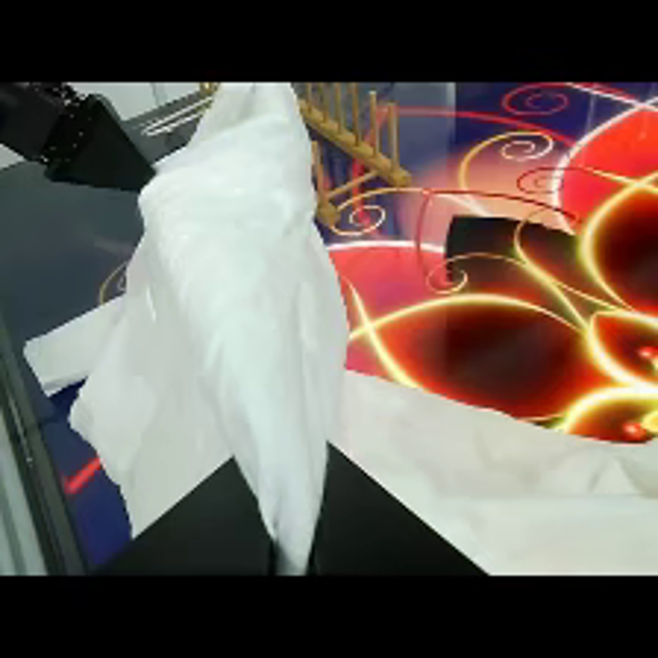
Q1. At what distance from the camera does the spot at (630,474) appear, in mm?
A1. Roughly 486 millimetres from the viewpoint.

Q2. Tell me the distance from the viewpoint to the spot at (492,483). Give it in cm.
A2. Somewhere near 50.0 centimetres.

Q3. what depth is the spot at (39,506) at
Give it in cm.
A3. 58.7 centimetres from the camera.

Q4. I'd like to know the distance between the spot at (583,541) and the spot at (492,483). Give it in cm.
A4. Somewhere around 7.2 centimetres.

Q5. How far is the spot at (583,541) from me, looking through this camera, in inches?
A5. Approximately 18.0 inches.

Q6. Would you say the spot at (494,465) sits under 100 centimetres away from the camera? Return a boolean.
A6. true

